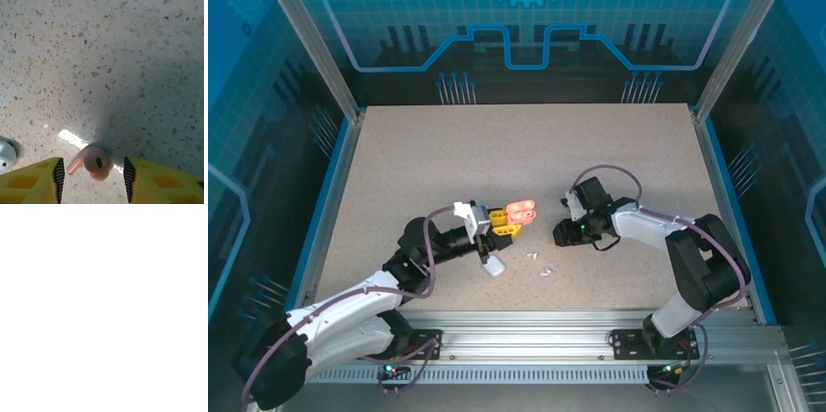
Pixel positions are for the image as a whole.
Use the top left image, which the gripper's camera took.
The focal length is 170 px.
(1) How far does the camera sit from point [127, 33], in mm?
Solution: 96
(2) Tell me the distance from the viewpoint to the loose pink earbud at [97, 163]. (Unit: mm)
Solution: 97
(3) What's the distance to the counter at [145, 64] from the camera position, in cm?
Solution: 9.5
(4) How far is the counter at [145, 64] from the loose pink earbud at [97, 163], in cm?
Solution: 6.4
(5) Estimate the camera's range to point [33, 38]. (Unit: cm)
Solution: 11.7
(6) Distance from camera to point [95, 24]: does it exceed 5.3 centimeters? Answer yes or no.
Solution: yes
